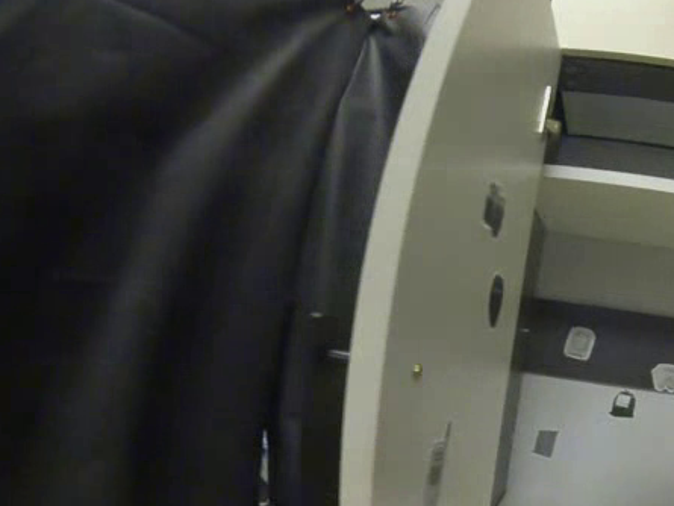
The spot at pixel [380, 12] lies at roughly 103.7 cm from the camera.
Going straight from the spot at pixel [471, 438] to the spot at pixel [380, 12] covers 109.9 cm.
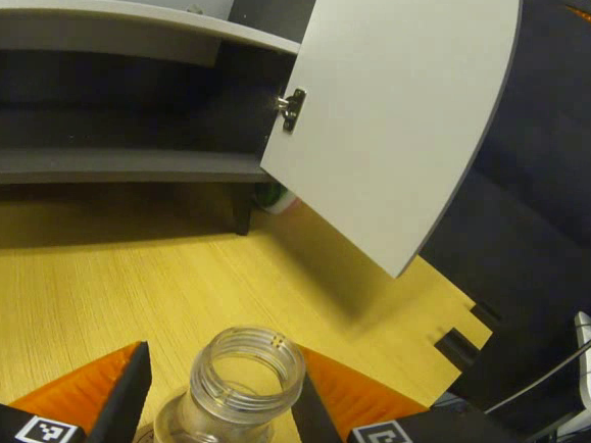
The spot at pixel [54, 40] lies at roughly 31.9 cm from the camera.
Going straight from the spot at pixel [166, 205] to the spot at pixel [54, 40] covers 35.8 cm.
